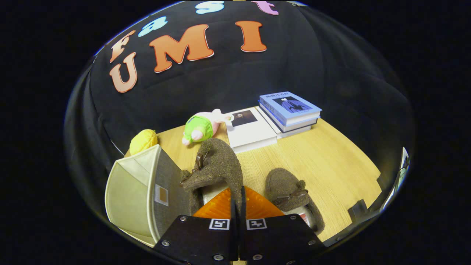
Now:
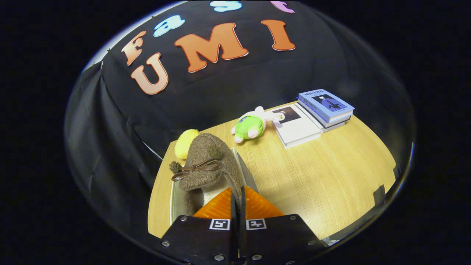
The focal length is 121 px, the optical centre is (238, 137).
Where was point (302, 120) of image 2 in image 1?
[258, 123]
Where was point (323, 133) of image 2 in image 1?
[281, 139]
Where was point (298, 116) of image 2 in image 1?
[255, 119]
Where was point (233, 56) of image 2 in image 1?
[198, 57]
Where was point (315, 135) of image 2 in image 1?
[270, 140]
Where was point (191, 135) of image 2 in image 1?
[144, 135]
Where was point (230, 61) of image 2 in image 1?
[194, 62]
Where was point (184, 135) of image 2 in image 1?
[139, 135]
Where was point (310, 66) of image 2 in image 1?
[281, 69]
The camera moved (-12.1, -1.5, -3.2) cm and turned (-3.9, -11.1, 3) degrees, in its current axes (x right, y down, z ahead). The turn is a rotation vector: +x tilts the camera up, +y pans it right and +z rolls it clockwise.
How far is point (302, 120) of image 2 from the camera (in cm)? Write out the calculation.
Match in image 1: (258, 123)
Lens distortion: too large to triangulate
Estimated depth ~ 48.5 cm
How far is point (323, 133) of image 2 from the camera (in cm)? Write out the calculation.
Match in image 1: (281, 139)
Lens distortion: too large to triangulate
Estimated depth ~ 42.8 cm
